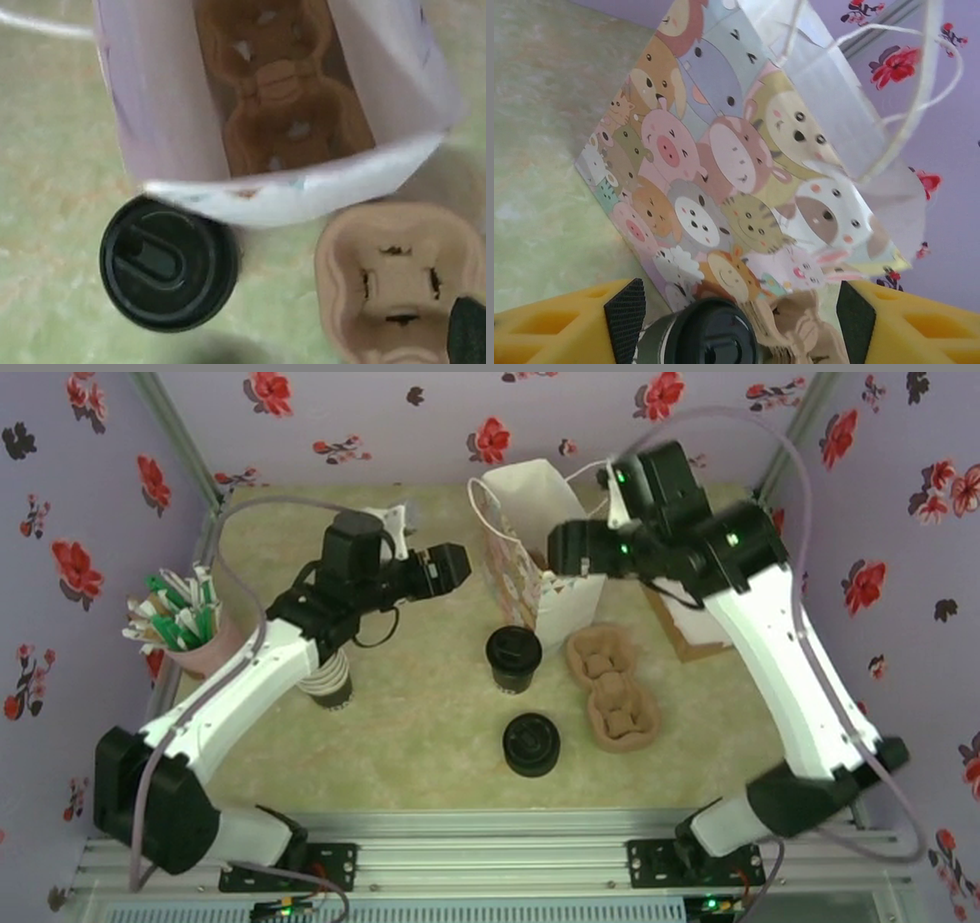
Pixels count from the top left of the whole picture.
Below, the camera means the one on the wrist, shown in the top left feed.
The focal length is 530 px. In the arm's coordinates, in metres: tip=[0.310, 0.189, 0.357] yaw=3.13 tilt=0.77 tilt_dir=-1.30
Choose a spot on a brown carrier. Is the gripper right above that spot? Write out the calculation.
Brown carrier: at (282, 69)
Going straight down, the gripper lands at: (323, 289)
Offset right in the image ≈ -0.020 m
Offset up in the image ≈ 0.165 m
Image right, in the arm's axes = (cos(yaw), sin(yaw)) = (cos(3.13), sin(3.13)) = (-1.000, 0.012)
Image up, in the arm's axes = (-sin(yaw), cos(yaw)) = (-0.012, -1.000)
Move = offset right × image right + offset up × image up = -0.020 × (-1.000, 0.012) + 0.165 × (-0.012, -1.000) = (0.018, -0.165) m
Goal = tip + move = (0.310, 0.189) + (0.018, -0.165) = (0.328, 0.024) m
Length of the move = √(0.018² + (-0.165)²) = 0.166 m
Lined up (within 0.02 m)? 0.166 ≥ 0.02, so no
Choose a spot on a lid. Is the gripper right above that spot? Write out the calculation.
Lid: at (170, 262)
Going straight down, the gripper lands at: (323, 289)
Offset right in the image ≈ -0.086 m
Offset up in the image ≈ 0.018 m
Image right, in the arm's axes = (cos(yaw), sin(yaw)) = (cos(3.13), sin(3.13)) = (-1.000, 0.012)
Image up, in the arm's axes = (-sin(yaw), cos(yaw)) = (-0.012, -1.000)
Move = offset right × image right + offset up × image up = -0.086 × (-1.000, 0.012) + 0.018 × (-0.012, -1.000) = (0.086, -0.019) m
Goal = tip + move = (0.310, 0.189) + (0.086, -0.019) = (0.396, 0.170) m
Length of the move = √(0.086² + (-0.019)²) = 0.088 m
Lined up (within 0.02 m)? 0.088 ≥ 0.02, so no
